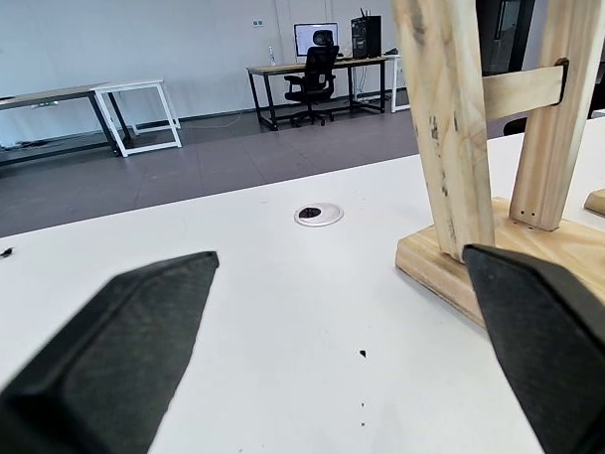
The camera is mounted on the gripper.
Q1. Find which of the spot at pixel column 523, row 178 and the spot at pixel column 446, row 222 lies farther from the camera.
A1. The spot at pixel column 523, row 178.

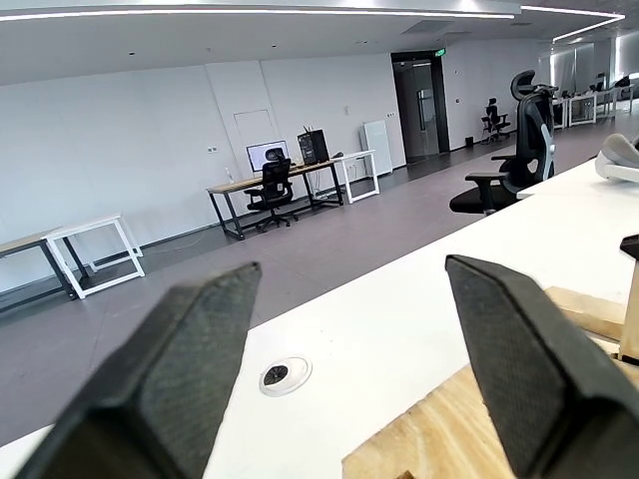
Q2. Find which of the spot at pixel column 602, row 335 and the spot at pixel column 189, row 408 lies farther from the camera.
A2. The spot at pixel column 602, row 335.

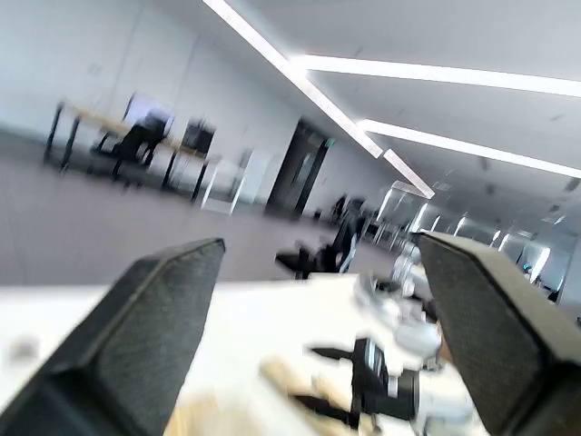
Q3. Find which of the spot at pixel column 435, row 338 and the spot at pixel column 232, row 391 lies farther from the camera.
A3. The spot at pixel column 435, row 338.

